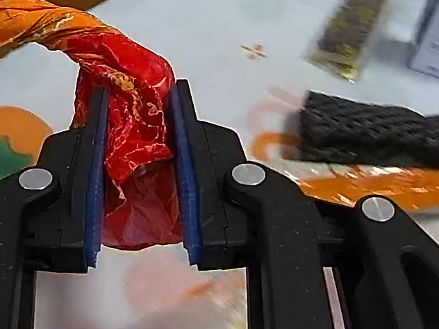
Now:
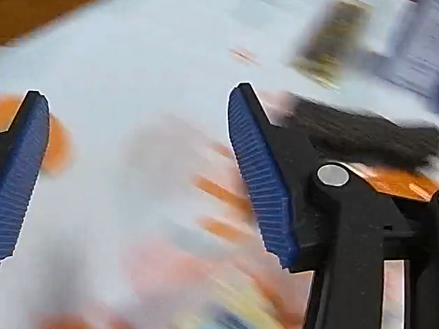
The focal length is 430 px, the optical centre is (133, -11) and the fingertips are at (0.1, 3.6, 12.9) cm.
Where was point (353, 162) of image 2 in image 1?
[375, 159]
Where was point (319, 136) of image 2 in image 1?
[331, 131]
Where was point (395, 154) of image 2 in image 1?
[420, 147]
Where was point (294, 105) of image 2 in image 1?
[304, 100]
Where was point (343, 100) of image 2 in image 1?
[363, 93]
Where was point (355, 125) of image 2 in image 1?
[373, 118]
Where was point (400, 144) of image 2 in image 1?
[424, 135]
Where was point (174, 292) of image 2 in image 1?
[178, 318]
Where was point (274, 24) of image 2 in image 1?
[285, 15]
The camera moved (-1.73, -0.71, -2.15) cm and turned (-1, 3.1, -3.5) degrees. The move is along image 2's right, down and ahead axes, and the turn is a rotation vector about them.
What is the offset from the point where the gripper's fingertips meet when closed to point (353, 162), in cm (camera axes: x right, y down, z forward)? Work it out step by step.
In image 1: (375, 159)
Lens distortion: too large to triangulate
Estimated depth: about 23.5 cm
Right of the camera: about 14.2 cm
Down from the camera: about 11.2 cm
From the fingertips = (right, down, depth) - fingertips = (14.2, 11.2, 23.5) - (0.1, 3.6, 12.9) = (14.1, 7.6, 10.6) cm
Would closing now pinch that exact spot? no
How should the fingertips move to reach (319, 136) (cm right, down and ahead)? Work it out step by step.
In image 1: (331, 131)
Lens distortion: too large to triangulate
Estimated depth: about 23.8 cm
Right of the camera: about 11.5 cm
Down from the camera: about 9.1 cm
From the fingertips = (right, down, depth) - fingertips = (11.5, 9.1, 23.8) - (0.1, 3.6, 12.9) = (11.4, 5.5, 10.9) cm
Would closing now pinch that exact spot? no
